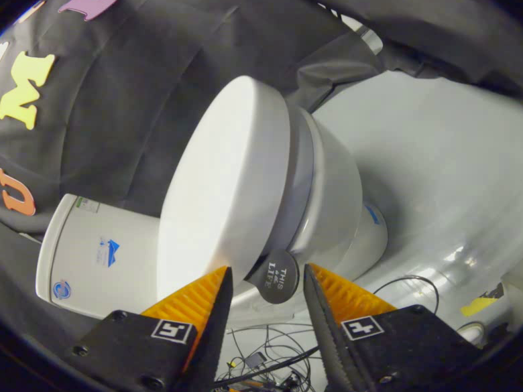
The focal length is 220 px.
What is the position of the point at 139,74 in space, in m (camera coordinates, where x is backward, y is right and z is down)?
(-0.594, -0.478, -0.519)

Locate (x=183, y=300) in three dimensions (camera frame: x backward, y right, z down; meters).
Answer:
(-0.100, -0.043, 0.067)

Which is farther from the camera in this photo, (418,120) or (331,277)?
(418,120)

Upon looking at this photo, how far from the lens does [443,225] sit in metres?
0.292

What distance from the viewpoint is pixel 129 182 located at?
90.2 centimetres

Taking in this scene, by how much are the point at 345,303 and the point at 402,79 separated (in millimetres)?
741

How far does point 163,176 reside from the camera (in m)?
0.963

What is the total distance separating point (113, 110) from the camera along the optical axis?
648mm

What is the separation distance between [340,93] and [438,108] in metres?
0.444

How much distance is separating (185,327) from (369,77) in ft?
3.024

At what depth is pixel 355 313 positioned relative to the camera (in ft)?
0.270

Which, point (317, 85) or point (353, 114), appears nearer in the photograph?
point (353, 114)

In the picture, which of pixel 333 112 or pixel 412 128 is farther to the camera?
pixel 333 112

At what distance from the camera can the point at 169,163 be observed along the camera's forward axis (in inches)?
36.63

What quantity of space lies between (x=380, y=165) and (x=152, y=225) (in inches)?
24.25

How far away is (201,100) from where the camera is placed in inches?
30.64

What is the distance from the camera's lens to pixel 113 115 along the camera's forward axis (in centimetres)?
66.2
